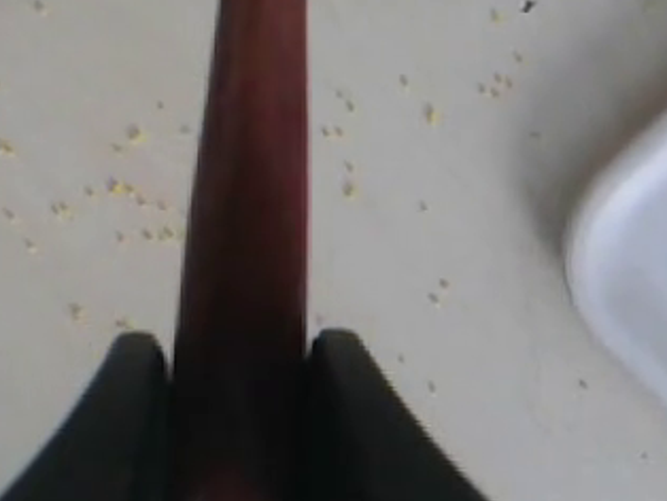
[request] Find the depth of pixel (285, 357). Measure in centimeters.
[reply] 10.8 cm
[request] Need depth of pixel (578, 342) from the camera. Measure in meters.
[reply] 0.287 m
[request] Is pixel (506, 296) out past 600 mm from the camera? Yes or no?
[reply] no
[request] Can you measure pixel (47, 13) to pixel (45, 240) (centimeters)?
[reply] 5.7 cm
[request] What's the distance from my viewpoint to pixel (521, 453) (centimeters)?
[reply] 29.8 cm
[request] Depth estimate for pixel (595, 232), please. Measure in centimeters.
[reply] 26.8 cm
